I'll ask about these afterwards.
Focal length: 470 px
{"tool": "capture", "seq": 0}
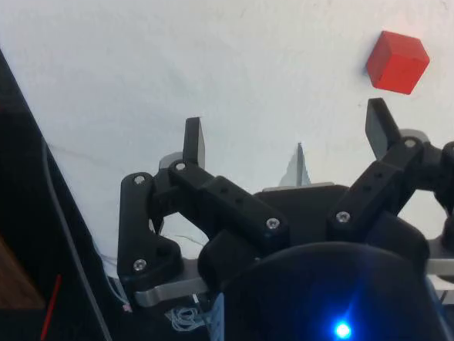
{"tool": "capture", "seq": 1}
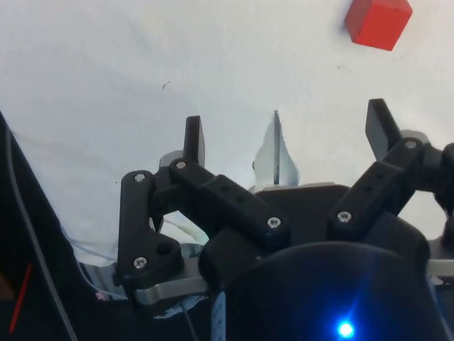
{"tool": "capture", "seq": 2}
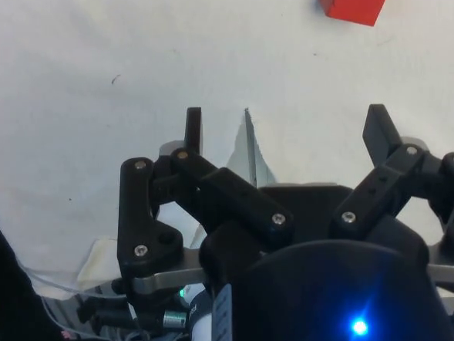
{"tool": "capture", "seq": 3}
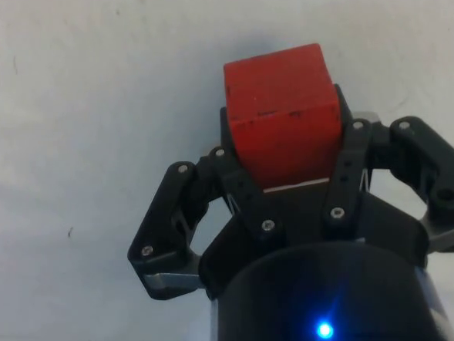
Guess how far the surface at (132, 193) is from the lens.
About 15.8 inches.

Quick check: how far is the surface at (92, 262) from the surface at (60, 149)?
About 5.8 inches.

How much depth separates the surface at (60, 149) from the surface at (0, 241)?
About 3.0 inches.

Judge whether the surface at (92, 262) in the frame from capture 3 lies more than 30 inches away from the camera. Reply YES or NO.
NO.

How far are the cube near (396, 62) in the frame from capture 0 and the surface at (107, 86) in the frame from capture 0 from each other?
About 14.4 inches.

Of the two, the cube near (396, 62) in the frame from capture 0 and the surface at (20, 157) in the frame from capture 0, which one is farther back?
The surface at (20, 157) in the frame from capture 0.

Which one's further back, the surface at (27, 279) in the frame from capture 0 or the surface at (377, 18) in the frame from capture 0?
The surface at (27, 279) in the frame from capture 0.

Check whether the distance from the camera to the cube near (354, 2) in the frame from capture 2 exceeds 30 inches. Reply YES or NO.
NO.

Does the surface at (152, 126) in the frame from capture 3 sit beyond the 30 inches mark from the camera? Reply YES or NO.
NO.

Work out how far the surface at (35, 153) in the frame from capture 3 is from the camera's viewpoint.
About 14.5 inches.

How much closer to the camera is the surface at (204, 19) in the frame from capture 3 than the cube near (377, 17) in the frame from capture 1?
8.2 inches.

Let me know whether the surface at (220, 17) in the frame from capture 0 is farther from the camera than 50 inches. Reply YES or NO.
NO.

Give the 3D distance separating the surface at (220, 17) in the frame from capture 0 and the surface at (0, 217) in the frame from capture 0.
About 37.1 inches.

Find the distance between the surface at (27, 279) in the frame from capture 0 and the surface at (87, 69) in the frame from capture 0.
About 25.3 inches.

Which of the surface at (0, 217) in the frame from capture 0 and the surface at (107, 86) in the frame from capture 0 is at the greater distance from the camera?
The surface at (0, 217) in the frame from capture 0.

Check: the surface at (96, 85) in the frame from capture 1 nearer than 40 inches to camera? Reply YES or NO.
YES.

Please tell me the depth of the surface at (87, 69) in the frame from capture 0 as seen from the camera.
About 24.3 inches.

